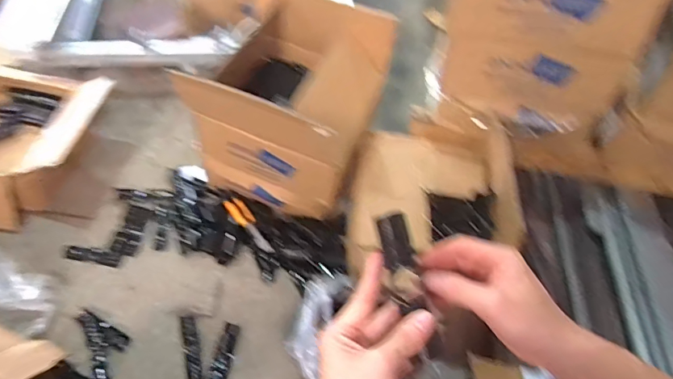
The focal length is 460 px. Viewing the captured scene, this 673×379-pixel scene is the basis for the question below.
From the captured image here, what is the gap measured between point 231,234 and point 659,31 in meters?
0.856

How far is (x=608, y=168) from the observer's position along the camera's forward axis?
109.3 centimetres

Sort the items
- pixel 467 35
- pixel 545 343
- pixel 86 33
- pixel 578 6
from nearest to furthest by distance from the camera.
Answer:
pixel 545 343, pixel 578 6, pixel 467 35, pixel 86 33

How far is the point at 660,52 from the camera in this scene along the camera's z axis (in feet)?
2.765

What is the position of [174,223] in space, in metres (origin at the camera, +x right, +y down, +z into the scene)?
(-0.369, 0.078, 1.023)

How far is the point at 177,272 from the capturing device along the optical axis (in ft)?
3.132

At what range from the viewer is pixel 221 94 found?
78.6 cm

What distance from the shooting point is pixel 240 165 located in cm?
96.6

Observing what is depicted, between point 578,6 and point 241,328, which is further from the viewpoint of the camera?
point 241,328

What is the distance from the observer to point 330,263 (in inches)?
39.18

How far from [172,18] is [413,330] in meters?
1.200

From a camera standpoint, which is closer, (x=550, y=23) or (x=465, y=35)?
(x=550, y=23)

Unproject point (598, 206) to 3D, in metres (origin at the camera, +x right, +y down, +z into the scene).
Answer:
(0.579, 0.041, 1.083)

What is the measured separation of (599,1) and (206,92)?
0.629 m

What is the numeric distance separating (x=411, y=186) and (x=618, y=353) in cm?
60.0

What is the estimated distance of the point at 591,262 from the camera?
1.028 m

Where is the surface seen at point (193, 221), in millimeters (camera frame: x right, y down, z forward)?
(-325, 72, 1020)

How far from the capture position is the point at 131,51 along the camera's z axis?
3.924 feet

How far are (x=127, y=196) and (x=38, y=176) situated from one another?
0.624ft

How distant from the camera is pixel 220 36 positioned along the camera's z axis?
121.0 centimetres

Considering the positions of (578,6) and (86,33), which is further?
(86,33)

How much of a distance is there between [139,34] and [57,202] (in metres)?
0.455

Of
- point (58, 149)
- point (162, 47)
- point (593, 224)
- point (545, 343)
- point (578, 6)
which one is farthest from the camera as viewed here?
point (162, 47)
